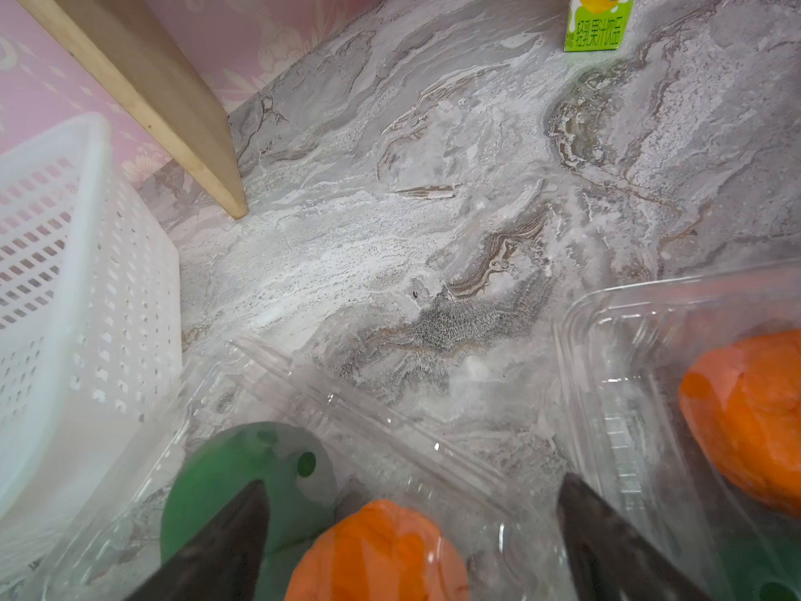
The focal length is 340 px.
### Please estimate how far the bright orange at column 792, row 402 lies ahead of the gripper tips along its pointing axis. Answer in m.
About 0.024 m

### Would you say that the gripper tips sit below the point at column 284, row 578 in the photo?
No

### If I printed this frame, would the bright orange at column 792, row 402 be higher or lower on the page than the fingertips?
Higher

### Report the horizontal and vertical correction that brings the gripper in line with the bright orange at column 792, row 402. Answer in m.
0.125 m to the right, 0.008 m up

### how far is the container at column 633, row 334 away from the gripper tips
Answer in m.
About 0.146 m

